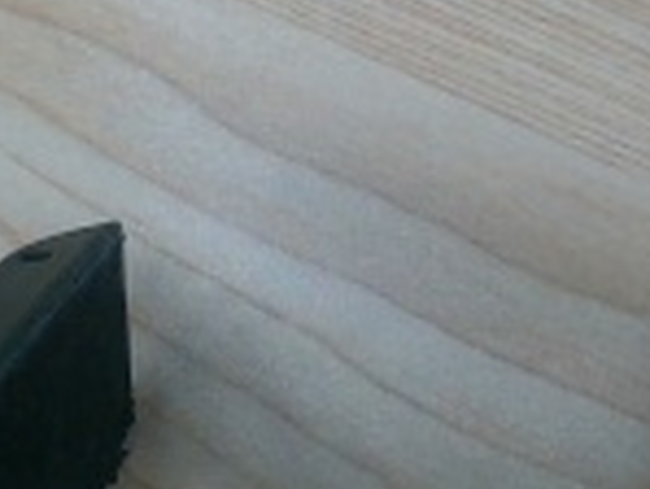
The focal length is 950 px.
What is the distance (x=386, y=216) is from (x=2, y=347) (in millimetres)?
59

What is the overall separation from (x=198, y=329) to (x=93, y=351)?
29 mm

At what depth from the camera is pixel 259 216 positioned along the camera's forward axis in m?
0.119

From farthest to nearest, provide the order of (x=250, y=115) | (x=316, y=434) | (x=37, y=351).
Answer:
(x=250, y=115), (x=316, y=434), (x=37, y=351)

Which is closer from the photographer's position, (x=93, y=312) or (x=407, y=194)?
(x=93, y=312)

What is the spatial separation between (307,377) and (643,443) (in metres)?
0.038

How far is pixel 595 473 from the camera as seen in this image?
0.103m

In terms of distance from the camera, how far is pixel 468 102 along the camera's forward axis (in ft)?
0.415

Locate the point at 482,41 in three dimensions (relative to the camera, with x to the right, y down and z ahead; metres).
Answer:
(0.022, -0.028, 0.132)

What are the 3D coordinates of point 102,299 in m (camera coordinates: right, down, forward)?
(-0.020, 0.005, 0.087)

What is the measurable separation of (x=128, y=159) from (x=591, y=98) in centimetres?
6.2

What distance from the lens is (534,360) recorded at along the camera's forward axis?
0.109 metres

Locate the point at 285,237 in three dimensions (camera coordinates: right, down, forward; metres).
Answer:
(-0.005, -0.001, 0.117)

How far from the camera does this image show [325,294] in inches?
4.48

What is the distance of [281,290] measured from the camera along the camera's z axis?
11.4cm

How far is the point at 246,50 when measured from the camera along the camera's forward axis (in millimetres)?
132

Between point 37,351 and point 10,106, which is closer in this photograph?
point 37,351

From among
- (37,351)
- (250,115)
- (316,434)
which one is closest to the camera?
(37,351)

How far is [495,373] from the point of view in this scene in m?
0.109

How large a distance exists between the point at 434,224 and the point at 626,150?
0.028 metres

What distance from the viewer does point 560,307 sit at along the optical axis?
112mm

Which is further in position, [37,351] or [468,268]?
[468,268]

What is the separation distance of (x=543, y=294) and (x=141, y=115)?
57 millimetres
